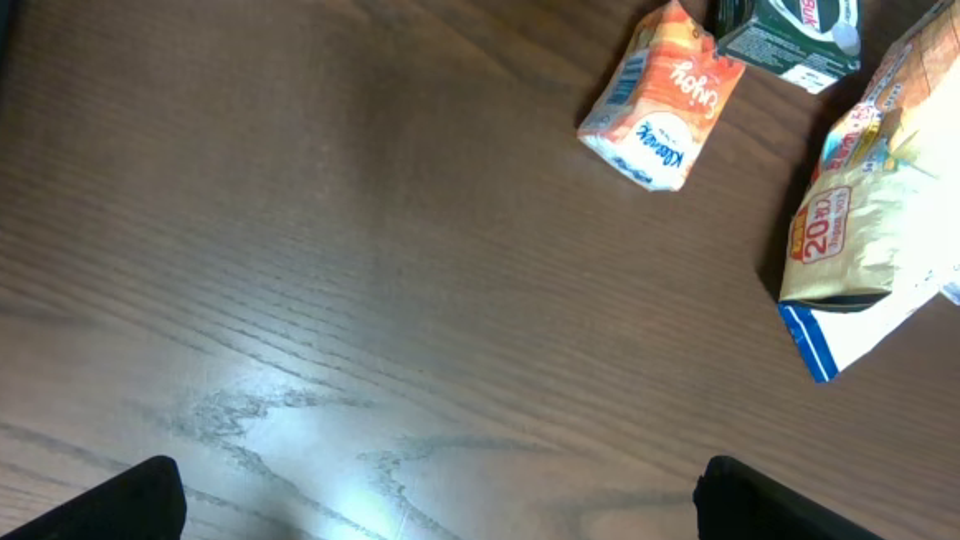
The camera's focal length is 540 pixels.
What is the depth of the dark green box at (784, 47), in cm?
23.8
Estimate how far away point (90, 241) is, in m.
0.257
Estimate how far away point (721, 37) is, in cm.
25.0
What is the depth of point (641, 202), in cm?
28.7
